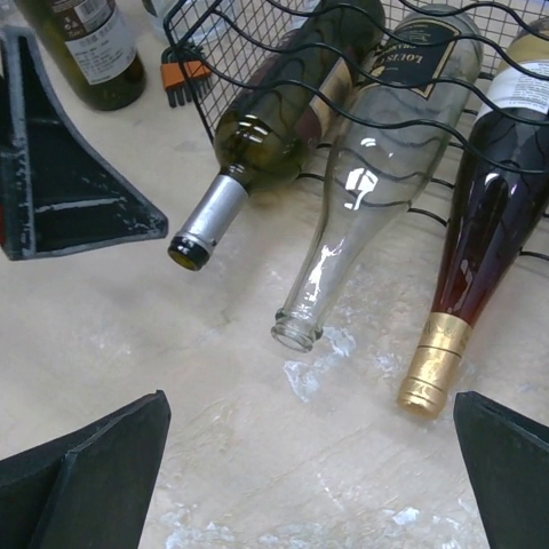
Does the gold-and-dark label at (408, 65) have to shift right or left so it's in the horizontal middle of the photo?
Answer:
Left
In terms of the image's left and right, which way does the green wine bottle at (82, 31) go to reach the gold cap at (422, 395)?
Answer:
Right
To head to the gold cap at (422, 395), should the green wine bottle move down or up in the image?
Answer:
Down
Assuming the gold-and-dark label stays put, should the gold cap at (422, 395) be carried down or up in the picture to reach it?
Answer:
Up
